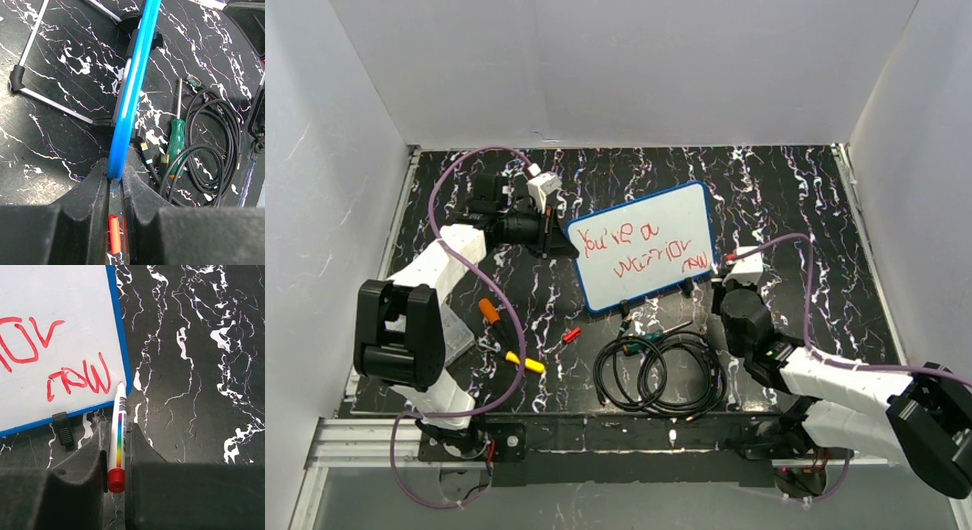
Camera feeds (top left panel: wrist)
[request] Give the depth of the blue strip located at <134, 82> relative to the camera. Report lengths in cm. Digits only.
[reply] 9.4
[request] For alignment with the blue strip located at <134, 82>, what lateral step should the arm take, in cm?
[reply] 0.9 right
